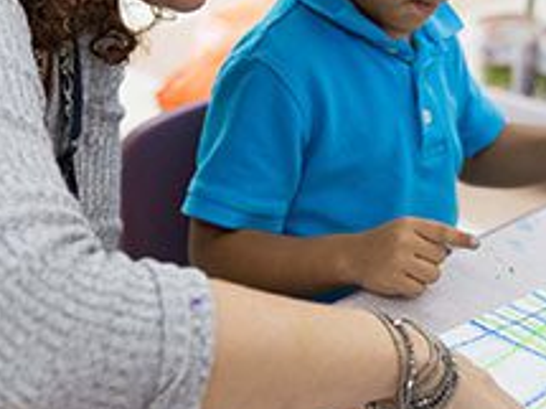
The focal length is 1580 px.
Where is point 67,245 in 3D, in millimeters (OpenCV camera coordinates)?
(-109, 21, 835)

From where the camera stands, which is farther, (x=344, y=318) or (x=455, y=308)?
(x=455, y=308)

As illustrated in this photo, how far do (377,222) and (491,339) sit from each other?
337 millimetres

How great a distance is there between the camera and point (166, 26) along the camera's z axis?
140 inches

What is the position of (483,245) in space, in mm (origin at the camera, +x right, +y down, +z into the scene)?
(178, 34, 1345)

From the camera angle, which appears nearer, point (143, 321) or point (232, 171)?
point (143, 321)

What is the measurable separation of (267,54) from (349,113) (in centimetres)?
10

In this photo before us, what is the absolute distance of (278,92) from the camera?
144 cm

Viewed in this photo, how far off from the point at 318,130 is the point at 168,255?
0.76ft

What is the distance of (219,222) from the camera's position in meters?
1.43

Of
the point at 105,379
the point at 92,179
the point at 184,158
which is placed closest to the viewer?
the point at 105,379

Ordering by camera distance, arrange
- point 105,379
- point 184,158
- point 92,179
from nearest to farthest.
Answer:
point 105,379 → point 92,179 → point 184,158

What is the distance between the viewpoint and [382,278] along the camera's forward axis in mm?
1244

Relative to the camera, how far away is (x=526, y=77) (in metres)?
2.98

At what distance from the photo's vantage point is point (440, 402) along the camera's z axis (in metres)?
1.01

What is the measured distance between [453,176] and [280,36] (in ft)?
0.85

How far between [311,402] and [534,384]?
0.95 ft

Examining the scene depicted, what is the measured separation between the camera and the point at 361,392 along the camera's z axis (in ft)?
3.15

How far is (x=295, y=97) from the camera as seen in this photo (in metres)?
1.45

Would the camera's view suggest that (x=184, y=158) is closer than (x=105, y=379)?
No

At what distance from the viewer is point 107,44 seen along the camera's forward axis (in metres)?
1.19

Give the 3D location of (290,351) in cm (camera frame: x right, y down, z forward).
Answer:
(1, 8, 90)

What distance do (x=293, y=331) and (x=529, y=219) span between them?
0.54 m
